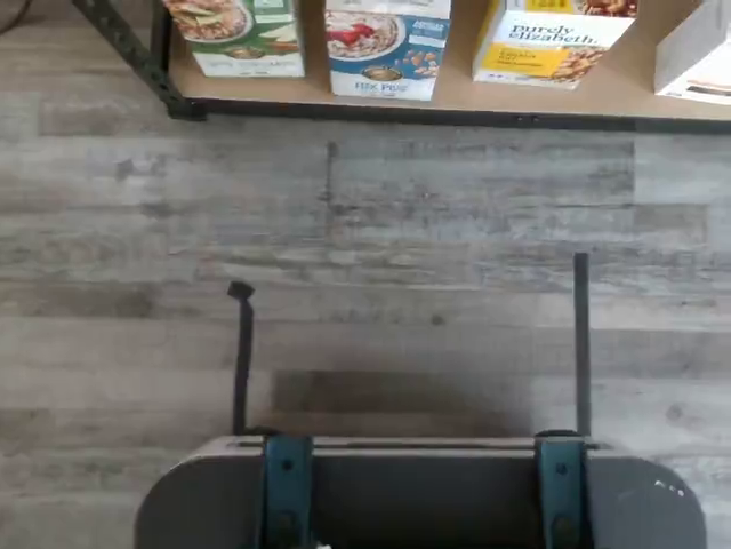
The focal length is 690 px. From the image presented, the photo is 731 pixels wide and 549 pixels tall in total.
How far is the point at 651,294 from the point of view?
94.4cm

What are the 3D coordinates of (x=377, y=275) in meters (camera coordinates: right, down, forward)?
(0.003, -0.017, 0.942)

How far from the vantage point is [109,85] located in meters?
0.958

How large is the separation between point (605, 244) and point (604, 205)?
54 mm

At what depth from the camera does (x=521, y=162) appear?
0.952m

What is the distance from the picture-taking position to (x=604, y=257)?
94.5cm

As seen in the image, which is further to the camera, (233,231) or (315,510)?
(233,231)

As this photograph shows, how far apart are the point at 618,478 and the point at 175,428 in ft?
1.904

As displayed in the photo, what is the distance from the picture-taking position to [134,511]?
92.7 cm

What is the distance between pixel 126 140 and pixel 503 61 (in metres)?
0.517

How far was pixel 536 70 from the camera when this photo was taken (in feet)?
2.698

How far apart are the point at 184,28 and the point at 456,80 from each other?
0.338 m

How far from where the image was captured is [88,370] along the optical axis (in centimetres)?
93.7

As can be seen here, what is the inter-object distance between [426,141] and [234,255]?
0.308 meters

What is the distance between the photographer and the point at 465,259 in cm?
94.3

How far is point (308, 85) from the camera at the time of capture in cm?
87.6

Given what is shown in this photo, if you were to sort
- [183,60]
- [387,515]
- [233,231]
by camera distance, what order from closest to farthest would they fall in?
[387,515] < [183,60] < [233,231]

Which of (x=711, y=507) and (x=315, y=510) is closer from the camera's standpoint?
(x=315, y=510)

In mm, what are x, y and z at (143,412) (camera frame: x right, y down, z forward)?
(-313, 168, 934)

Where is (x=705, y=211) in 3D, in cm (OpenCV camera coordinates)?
(45.3, -10.4, 95.2)

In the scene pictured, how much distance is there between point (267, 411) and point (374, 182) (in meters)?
0.344

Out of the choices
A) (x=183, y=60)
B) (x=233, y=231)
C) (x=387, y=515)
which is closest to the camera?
(x=387, y=515)

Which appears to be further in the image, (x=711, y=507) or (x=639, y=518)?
(x=711, y=507)
